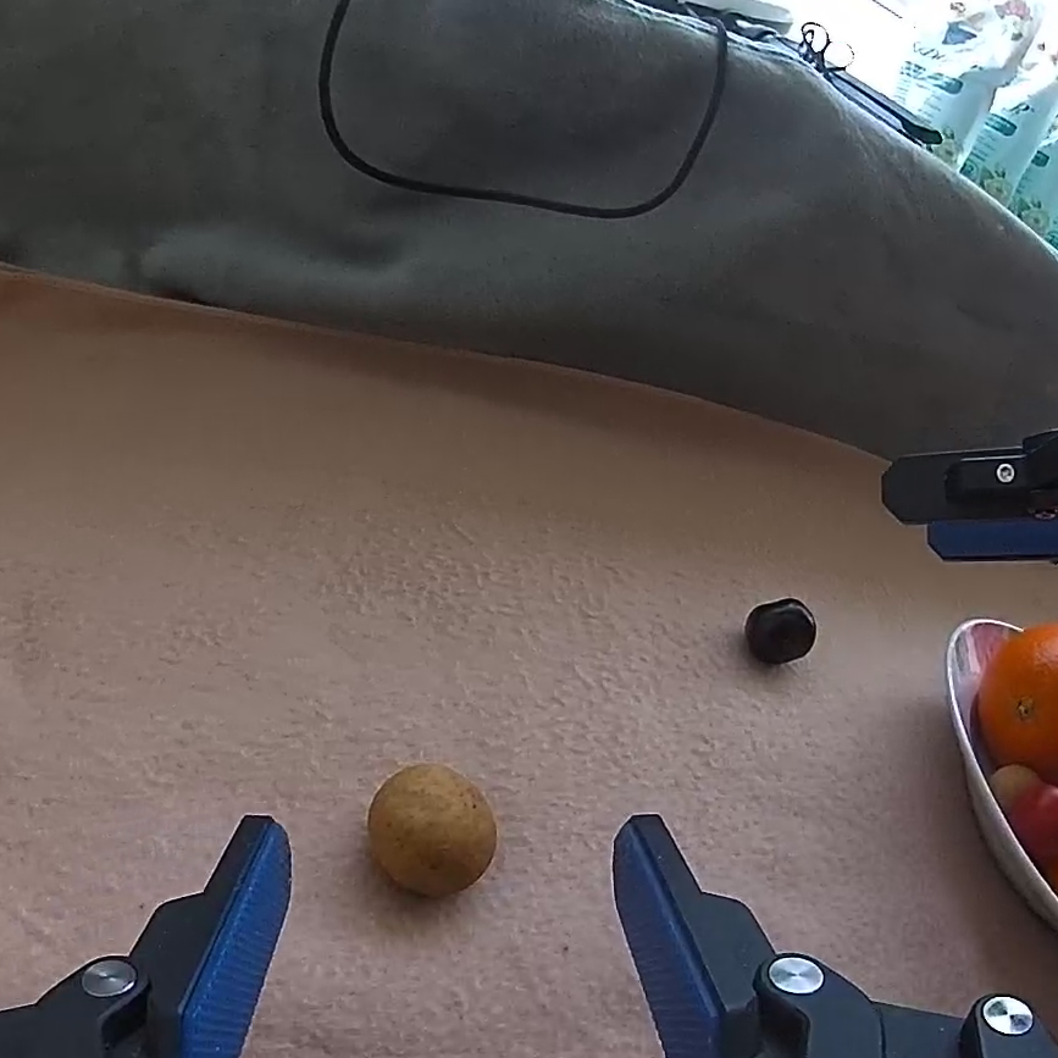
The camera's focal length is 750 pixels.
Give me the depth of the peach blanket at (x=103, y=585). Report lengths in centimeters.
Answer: Estimated at 19.4 centimeters.
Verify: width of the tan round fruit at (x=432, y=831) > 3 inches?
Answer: no
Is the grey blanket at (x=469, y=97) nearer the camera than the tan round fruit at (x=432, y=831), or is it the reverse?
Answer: It looks like the tan round fruit is nearer.
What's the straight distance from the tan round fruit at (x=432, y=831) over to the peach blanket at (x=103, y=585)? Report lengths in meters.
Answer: About 0.116 meters.
